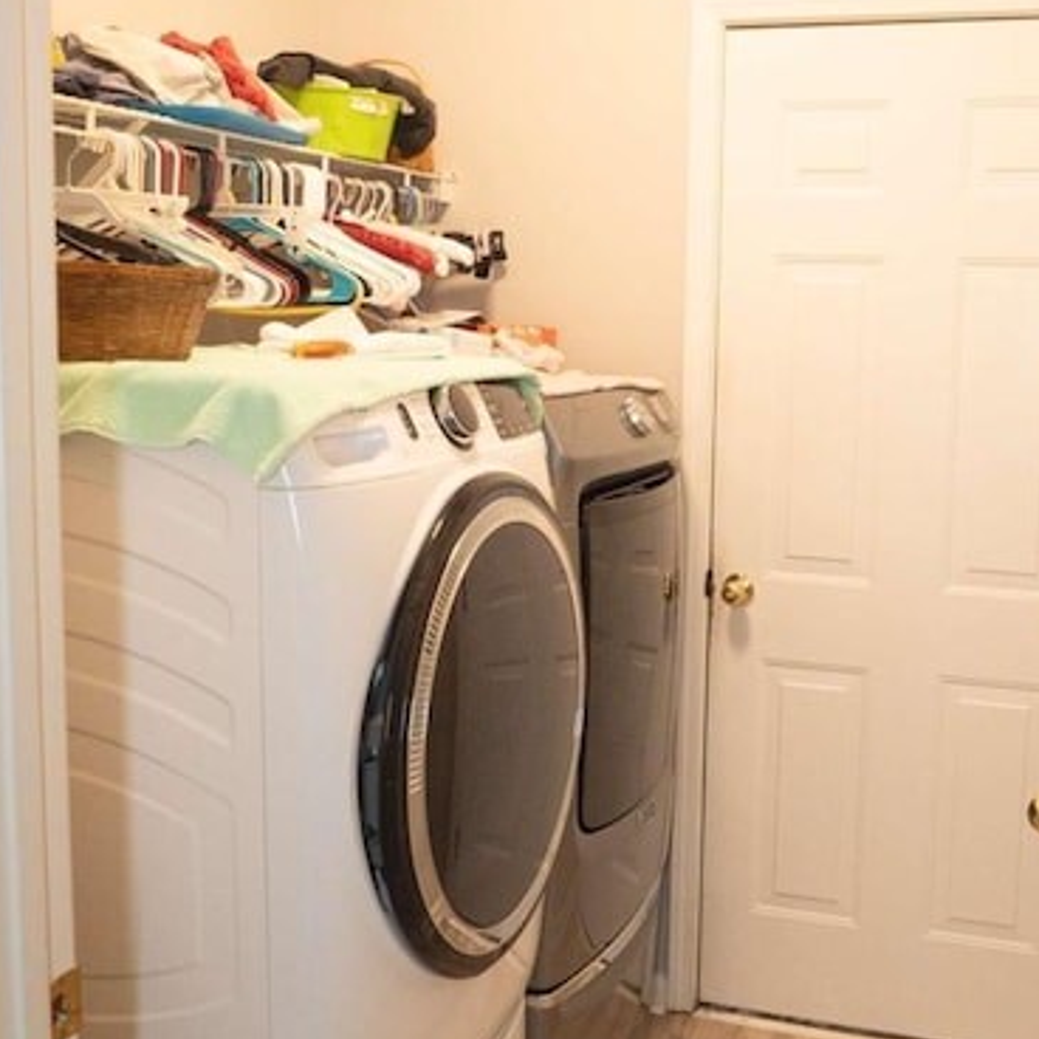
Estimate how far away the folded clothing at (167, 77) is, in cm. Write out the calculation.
Edge pixels: (52, 66), (311, 125)
Physical size ≈ 39.4 cm
Size in the image = √((311 - 52)² + (125 - 66)²) = 266 px
Focal length ≈ 1250 px
Distance from the camera = focal length × physical size / size in the image = 1250 × 39.4 / 266 = 185.2 cm
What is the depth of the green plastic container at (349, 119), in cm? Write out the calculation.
Edge pixels: (287, 99), (396, 121)
Physical size ≈ 21.2 cm
Size in the image = √((396 - 287)² + (121 - 99)²) = 111 px
Distance from the camera = focal length × physical size / size in the image = 1250 × 21.2 / 111 = 238.7 cm
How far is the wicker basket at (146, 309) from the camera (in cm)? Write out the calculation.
Edge pixels: (56, 288), (216, 288)
Physical size ≈ 17.9 cm
Size in the image = 216 - 56 = 160 px
Distance from the camera = focal length × physical size / size in the image = 1250 × 17.9 / 160 = 139.8 cm
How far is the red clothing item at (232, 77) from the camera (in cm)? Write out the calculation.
Edge pixels: (174, 31), (287, 118)
Physical size ≈ 23.4 cm
Size in the image = √((287 - 174)² + (118 - 31)²) = 143 px
Distance from the camera = focal length × physical size / size in the image = 1250 × 23.4 / 143 = 204.5 cm
